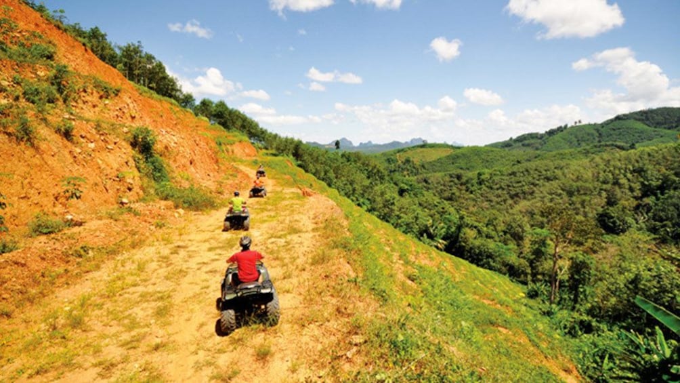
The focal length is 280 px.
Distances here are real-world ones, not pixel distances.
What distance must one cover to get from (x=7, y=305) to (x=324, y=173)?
152 feet

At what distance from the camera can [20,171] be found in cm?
962

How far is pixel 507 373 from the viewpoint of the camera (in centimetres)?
904

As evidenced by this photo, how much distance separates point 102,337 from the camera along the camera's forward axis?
6.02 m

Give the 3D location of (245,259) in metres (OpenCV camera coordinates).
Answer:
(-2.21, 1.60, 6.56)

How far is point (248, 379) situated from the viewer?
5090mm

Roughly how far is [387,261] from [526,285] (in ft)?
161

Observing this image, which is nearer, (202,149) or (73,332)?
(73,332)

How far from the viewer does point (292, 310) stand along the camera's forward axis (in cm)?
717

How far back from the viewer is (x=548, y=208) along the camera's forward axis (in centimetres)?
3077

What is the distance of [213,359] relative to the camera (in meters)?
5.55

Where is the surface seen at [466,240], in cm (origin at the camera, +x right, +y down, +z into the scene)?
(2799, 1096, 6222)

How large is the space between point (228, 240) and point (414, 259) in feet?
36.3

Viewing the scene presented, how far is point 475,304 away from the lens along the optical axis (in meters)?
16.0

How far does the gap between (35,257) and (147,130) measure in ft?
33.9

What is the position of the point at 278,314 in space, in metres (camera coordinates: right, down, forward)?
(-1.42, 2.84, 6.50)

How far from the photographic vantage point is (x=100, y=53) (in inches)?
1984

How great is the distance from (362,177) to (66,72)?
209 feet

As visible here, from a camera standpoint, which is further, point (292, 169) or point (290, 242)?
point (292, 169)

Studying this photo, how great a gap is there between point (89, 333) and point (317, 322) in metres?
4.97

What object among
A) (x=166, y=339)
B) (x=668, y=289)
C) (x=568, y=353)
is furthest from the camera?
(x=668, y=289)

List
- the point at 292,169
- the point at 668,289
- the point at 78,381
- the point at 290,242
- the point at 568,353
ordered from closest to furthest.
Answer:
the point at 78,381
the point at 290,242
the point at 568,353
the point at 668,289
the point at 292,169

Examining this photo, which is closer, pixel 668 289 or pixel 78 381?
pixel 78 381
